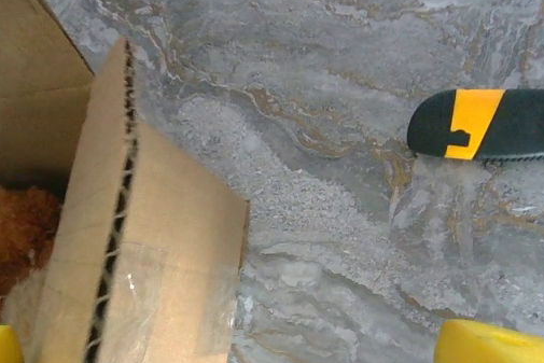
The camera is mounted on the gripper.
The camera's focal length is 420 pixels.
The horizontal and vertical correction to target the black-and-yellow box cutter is 12 cm to the right and 1 cm up.
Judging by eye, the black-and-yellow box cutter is 22 cm from the camera.
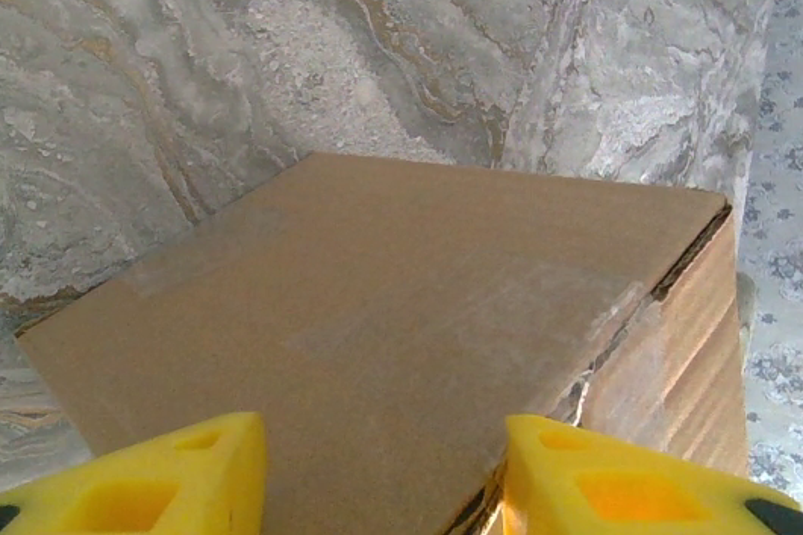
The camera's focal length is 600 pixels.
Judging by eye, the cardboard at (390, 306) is 13 cm from the camera.
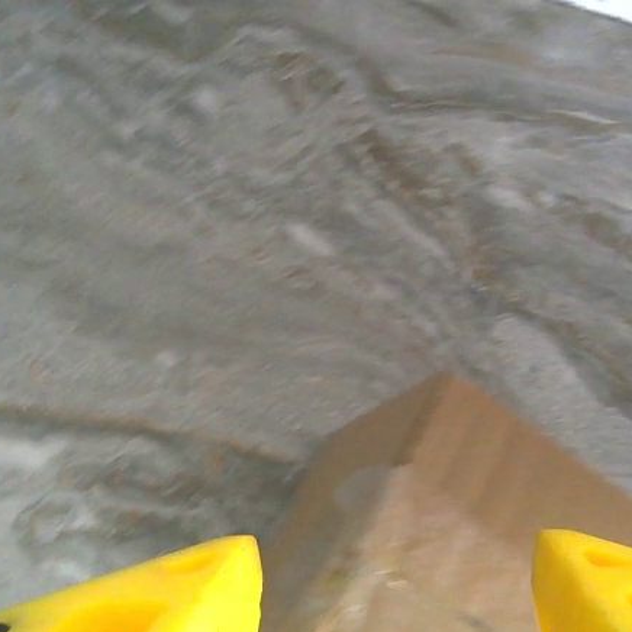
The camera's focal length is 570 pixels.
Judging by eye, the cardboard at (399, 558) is 16 cm from the camera.
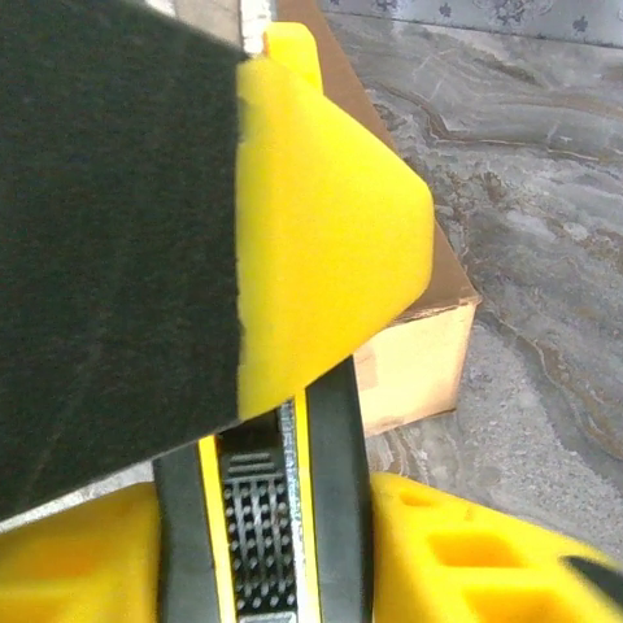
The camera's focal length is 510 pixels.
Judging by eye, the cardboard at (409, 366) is 23 cm from the camera.
